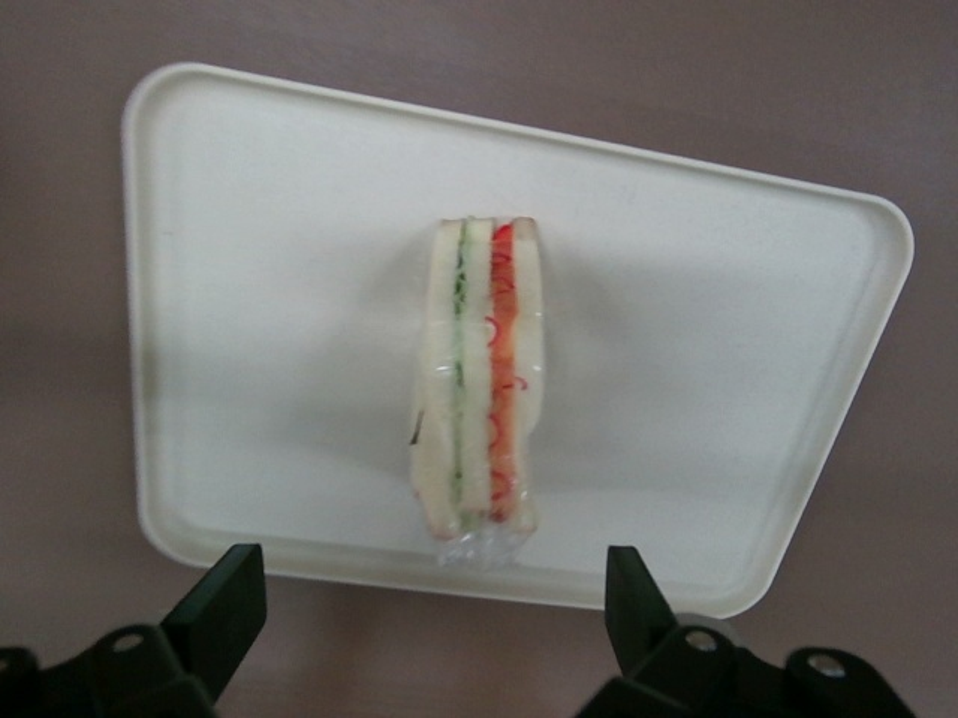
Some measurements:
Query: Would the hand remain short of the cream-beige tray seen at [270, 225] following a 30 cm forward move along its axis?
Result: no
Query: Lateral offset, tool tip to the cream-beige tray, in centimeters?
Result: 9.0 cm left
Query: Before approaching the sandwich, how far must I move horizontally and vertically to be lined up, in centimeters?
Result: 1.1 cm right, 3.1 cm up
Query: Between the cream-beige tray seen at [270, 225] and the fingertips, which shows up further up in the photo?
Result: the cream-beige tray seen at [270, 225]
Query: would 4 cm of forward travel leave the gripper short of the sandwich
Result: yes
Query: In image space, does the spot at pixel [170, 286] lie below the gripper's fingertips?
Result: no
